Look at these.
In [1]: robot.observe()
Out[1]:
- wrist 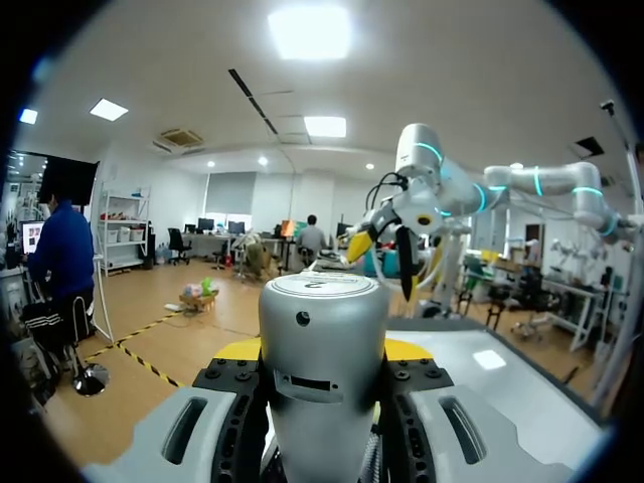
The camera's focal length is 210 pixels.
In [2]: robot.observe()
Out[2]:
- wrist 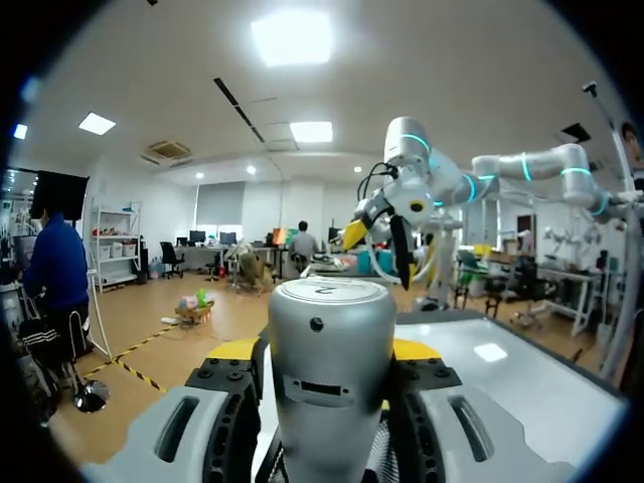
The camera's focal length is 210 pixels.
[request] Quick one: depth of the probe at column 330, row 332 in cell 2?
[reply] About 6.3 cm
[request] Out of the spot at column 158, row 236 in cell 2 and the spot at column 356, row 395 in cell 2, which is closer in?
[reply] The spot at column 356, row 395 in cell 2
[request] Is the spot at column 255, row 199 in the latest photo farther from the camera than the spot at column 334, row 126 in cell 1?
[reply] Yep
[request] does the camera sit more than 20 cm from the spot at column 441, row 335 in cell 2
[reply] Yep
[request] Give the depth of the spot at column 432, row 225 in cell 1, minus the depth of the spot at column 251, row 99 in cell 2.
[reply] -163.4 cm
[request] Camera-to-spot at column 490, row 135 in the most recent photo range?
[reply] About 210.8 cm
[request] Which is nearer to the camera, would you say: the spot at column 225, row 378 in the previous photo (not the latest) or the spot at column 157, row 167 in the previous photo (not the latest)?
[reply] The spot at column 225, row 378 in the previous photo (not the latest)
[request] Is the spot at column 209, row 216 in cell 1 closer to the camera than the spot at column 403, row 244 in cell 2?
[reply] Nope
